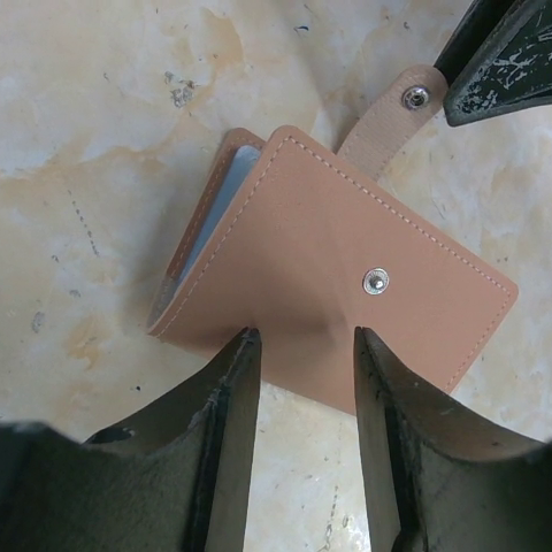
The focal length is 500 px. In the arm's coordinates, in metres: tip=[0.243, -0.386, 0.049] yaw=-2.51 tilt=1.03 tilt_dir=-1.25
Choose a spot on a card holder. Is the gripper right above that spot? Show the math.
Card holder: pixel (313, 232)
Where the gripper would land: (295, 339)
Gap right in the picture: about 0.000 m
Gap up in the picture: about 0.032 m
Picture right, in the arm's axes = (cos(yaw), sin(yaw)) = (cos(-2.51), sin(-2.51)) = (-0.807, -0.590)
Picture up, in the arm's axes = (-sin(yaw), cos(yaw)) = (0.590, -0.807)
Move = gap right * picture right + gap up * picture up = 0.000 * (-0.807, -0.590) + 0.032 * (0.590, -0.807) = (0.019, -0.026) m
New position = tip + move = (0.243, -0.386) + (0.019, -0.026) = (0.262, -0.412) m
Length of the move = sqrt(0.019^2 + (-0.026)^2) = 0.032 m
Lined up (within 0.02 m)? 0.032 >= 0.02, so no
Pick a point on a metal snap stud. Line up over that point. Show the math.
Metal snap stud: pixel (377, 278)
Where the gripper would land: (295, 339)
Gap right in the picture: about 0.024 m
Gap up in the picture: about 0.019 m
Picture right, in the arm's axes = (cos(yaw), sin(yaw)) = (cos(-2.51), sin(-2.51)) = (-0.807, -0.590)
Picture up, in the arm's axes = (-sin(yaw), cos(yaw)) = (0.590, -0.807)
Move = gap right * picture right + gap up * picture up = 0.024 * (-0.807, -0.590) + 0.019 * (0.590, -0.807) = (-0.008, -0.029) m
New position = tip + move = (0.243, -0.386) + (-0.008, -0.029) = (0.235, -0.415) m
Length of the move = sqrt((-0.008)^2 + (-0.029)^2) = 0.030 m
Lined up before the move (within 0.02 m)? 0.030 >= 0.02, so no
